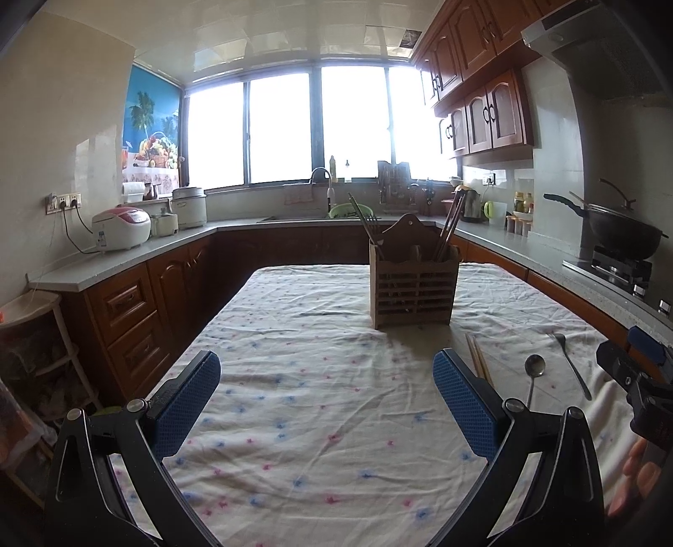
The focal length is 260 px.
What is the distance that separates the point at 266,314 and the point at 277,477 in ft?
1.103

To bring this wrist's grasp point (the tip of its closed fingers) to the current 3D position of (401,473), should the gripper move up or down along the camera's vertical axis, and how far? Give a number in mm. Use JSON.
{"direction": "down", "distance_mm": 136}

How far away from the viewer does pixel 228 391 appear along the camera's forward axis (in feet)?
0.915

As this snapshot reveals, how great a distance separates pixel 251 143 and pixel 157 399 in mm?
2496

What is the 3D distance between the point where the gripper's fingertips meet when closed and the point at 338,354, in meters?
0.239

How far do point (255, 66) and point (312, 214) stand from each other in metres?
1.628

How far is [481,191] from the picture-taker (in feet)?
5.626

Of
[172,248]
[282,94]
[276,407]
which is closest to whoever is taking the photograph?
[276,407]

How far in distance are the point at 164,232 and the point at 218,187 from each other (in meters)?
1.034

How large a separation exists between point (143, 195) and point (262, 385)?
1854 millimetres

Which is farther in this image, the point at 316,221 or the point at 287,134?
the point at 287,134

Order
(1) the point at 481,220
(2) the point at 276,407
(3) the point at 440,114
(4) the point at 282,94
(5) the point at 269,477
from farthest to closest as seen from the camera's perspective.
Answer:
(4) the point at 282,94, (3) the point at 440,114, (1) the point at 481,220, (2) the point at 276,407, (5) the point at 269,477

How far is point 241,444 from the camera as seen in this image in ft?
0.663

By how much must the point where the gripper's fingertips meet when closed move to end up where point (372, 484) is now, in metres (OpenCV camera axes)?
(0.040, 0.138, 0.031)

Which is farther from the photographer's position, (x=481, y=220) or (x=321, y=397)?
(x=481, y=220)

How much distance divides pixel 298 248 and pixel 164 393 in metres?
1.559

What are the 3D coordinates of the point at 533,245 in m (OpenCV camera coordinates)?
(0.886, -0.131, 0.824)

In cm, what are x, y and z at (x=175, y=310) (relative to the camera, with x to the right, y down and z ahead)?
(-75.4, 17.5, 115.8)

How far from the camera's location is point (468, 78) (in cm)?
97.4

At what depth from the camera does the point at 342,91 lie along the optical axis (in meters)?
1.932

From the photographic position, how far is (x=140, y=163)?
4.987ft

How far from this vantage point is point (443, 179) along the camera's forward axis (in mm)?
2059

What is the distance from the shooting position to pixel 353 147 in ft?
6.813

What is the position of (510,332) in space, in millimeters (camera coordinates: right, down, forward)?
(327, 98, 363)

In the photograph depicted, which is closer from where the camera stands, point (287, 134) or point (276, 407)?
point (276, 407)

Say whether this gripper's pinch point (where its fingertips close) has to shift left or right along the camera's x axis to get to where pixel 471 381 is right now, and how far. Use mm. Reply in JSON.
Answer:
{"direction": "right", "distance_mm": 55}

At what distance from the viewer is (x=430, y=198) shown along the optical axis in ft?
5.855
